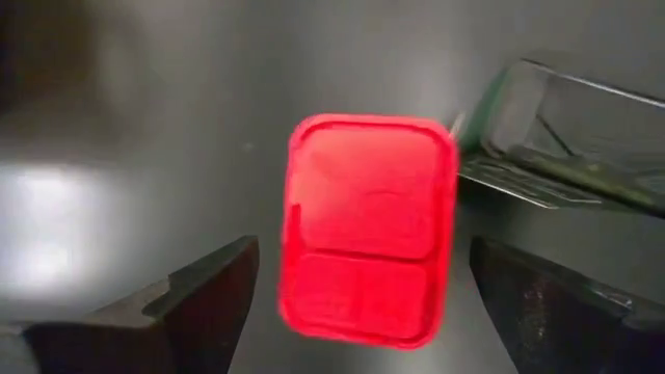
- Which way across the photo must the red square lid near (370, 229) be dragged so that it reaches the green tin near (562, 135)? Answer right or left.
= right
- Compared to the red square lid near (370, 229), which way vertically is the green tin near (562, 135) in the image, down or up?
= up
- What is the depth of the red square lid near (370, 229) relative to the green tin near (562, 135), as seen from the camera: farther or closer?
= closer
